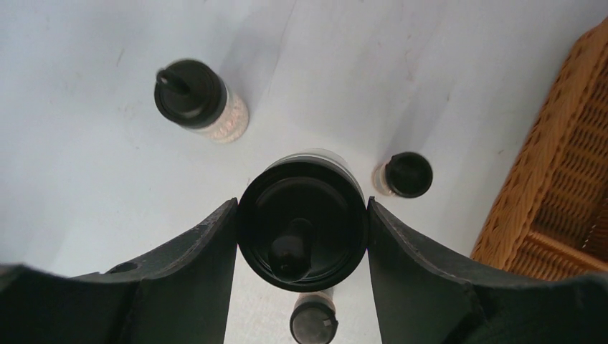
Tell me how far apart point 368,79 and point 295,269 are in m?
0.320

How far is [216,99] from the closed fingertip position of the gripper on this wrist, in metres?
0.175

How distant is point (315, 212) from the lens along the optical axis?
133mm

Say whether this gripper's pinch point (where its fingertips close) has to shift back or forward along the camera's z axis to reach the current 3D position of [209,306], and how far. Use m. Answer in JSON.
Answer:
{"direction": "back", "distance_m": 0.053}

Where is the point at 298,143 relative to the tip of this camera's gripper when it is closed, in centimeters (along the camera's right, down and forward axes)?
(-0.8, -5.2, 23.0)

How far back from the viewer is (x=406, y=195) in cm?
26.5

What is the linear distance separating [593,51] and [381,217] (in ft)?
1.152

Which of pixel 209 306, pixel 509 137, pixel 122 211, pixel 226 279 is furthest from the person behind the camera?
pixel 122 211

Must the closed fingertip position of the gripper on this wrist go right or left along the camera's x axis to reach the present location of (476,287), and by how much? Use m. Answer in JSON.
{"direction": "right", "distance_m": 0.032}

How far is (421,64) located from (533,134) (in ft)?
0.489

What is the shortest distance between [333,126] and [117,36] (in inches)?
12.17

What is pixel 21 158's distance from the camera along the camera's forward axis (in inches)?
15.92

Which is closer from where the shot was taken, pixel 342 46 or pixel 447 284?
pixel 447 284

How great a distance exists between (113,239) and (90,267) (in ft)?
0.155

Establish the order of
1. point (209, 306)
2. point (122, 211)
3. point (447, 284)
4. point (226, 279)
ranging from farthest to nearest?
point (122, 211), point (226, 279), point (209, 306), point (447, 284)

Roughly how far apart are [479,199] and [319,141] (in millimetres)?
200

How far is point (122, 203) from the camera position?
1.282 feet

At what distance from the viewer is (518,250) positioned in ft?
1.118

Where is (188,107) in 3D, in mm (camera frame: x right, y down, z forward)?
(-106, -58, 277)

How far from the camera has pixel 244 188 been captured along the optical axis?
38.1 centimetres

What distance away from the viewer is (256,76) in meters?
0.388

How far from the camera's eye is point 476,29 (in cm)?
37.2

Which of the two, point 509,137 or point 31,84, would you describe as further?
point 31,84

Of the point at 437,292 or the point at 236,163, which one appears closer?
the point at 437,292

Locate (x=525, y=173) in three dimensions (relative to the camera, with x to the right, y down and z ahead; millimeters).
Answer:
(234, 2, 328)

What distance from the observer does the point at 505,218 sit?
12.78 inches

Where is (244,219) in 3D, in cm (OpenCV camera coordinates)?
(-2.8, 2.1, 13.7)
